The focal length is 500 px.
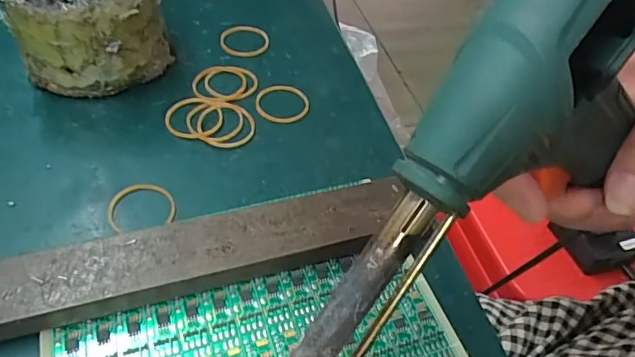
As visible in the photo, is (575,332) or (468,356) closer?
(468,356)

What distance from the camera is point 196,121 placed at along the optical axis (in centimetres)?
28.9

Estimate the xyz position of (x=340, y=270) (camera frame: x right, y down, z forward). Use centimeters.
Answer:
(1.1, 4.3, 23.3)

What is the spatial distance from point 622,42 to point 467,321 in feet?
0.43

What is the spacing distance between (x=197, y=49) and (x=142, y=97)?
0.187ft

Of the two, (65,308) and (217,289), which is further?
(217,289)

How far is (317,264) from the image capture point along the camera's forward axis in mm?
233

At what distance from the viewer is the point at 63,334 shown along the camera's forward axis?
0.20 metres

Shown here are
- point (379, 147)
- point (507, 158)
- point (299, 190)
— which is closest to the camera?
point (507, 158)

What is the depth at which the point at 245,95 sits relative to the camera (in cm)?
30.6

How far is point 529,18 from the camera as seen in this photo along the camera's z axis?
140 mm

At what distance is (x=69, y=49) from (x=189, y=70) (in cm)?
7.3

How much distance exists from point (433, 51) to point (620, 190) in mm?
1777

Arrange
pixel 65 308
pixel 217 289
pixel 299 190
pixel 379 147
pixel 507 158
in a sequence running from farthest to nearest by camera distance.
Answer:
pixel 379 147 → pixel 299 190 → pixel 217 289 → pixel 65 308 → pixel 507 158

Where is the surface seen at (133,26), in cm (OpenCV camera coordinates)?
(-10.3, -8.5, 27.9)

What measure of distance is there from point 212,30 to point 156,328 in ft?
0.72

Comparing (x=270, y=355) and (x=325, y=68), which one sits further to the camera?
(x=325, y=68)

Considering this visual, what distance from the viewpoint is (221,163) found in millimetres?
271

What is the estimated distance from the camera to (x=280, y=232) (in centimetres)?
22.4

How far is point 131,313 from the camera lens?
21.0 centimetres

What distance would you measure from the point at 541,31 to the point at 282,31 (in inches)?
9.59

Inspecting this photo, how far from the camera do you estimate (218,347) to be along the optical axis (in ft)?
0.68

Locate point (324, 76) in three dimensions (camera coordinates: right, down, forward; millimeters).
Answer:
(4, -68, 329)
